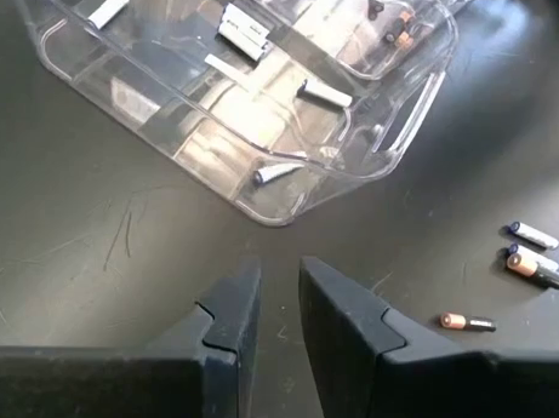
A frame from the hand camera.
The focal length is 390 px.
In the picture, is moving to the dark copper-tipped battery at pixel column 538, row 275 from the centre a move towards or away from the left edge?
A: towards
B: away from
B: away from
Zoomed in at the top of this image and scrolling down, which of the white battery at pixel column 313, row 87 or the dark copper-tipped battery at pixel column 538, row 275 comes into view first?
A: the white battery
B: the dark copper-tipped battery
A: the white battery
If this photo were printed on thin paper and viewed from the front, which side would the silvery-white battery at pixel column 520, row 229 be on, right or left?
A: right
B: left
A: right
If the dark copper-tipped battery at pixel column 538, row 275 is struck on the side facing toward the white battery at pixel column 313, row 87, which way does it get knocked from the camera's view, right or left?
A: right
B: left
A: right
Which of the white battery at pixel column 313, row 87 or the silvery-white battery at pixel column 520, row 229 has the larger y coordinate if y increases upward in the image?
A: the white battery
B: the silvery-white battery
A: the white battery
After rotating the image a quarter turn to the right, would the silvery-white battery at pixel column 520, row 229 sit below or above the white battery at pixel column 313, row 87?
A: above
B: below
B: below
